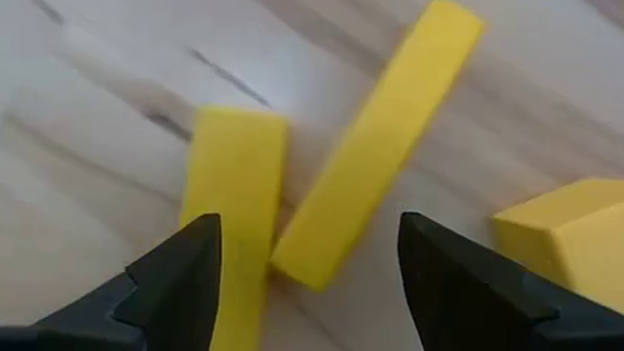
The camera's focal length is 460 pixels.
Input: Now determine: pixel (x=568, y=131) or pixel (x=111, y=289), which is farther from the camera?
Output: Pixel (x=568, y=131).
Input: What is the true 3D distance from pixel (x=111, y=289) to pixel (x=603, y=296)?
Output: 103 millimetres.
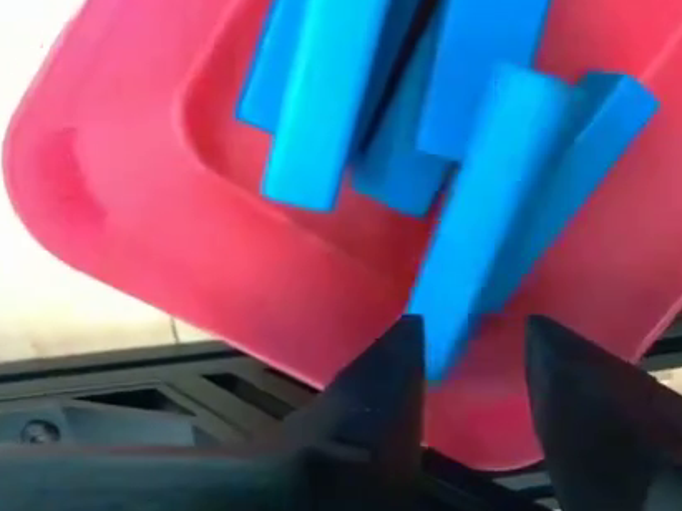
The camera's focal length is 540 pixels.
Input: Now determine: pixel (x=57, y=387) or pixel (x=556, y=418), which is farther from the camera?
Output: Pixel (x=57, y=387).
Input: What is the true 3D distance from pixel (x=520, y=27) to pixel (x=57, y=387)?
Output: 160 millimetres.
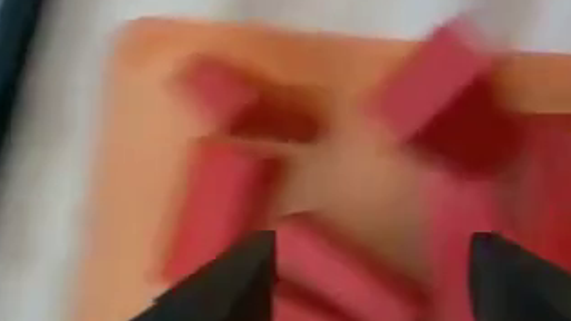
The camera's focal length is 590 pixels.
Input: Now determine: pixel (x=512, y=193) or pixel (x=223, y=171), which is farther from the camera?
Output: Pixel (x=223, y=171).
Input: What is the true 3D distance from pixel (x=512, y=193) to pixel (x=280, y=37)?
Output: 118 millimetres.
